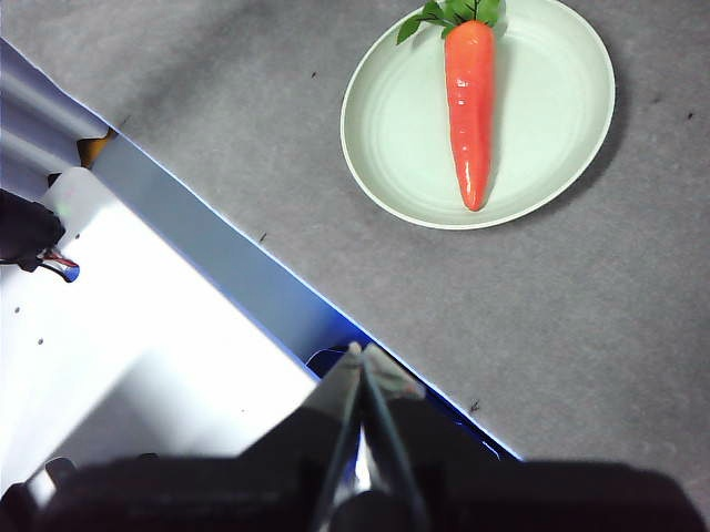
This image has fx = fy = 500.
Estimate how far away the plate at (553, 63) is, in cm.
36.4
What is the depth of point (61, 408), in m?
0.44
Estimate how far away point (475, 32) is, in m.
0.37
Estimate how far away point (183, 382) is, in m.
0.41
